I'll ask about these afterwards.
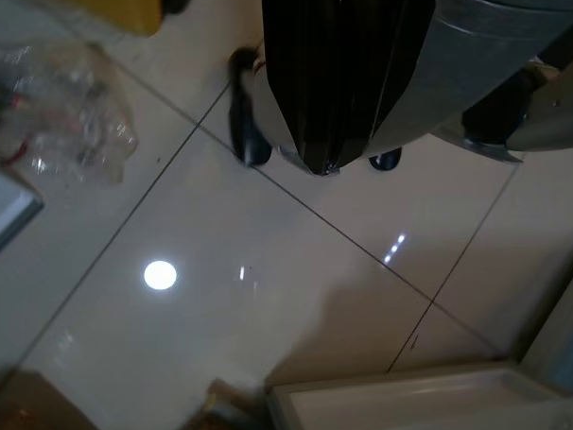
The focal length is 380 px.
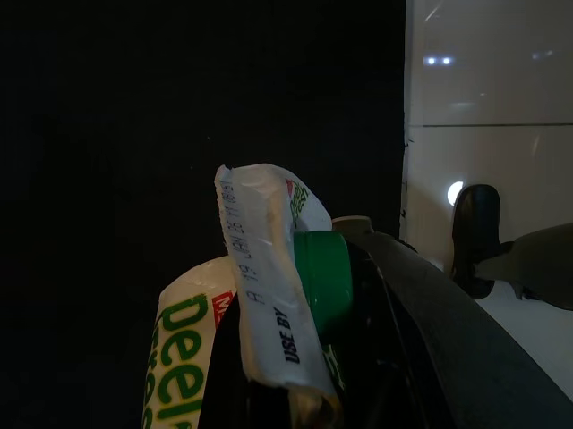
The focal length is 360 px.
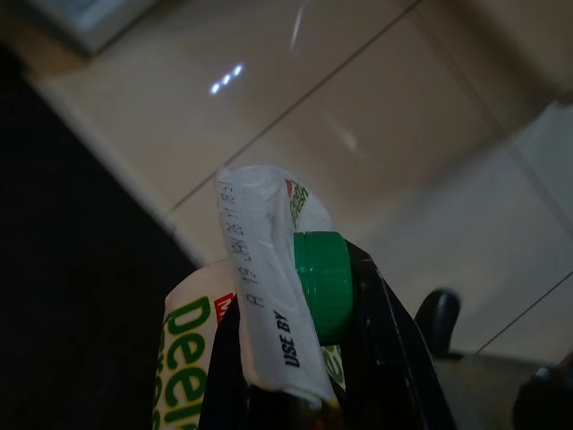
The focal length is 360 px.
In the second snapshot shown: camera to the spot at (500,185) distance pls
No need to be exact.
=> 60 cm.
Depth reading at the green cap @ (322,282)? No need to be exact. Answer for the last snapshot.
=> 7 cm.
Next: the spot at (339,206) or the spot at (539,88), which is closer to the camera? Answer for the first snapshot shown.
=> The spot at (539,88).
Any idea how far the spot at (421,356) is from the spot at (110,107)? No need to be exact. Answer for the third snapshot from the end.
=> 74 cm.
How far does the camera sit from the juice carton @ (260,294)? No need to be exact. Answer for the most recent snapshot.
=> 6 cm.
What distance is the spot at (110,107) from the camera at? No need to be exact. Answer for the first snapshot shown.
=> 54 cm.
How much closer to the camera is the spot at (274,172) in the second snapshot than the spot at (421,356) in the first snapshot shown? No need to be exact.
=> 68 cm.
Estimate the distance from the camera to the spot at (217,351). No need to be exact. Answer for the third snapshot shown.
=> 7 cm.
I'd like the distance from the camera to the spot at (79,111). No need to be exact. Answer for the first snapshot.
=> 52 cm.
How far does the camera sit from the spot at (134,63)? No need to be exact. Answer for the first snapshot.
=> 56 cm.
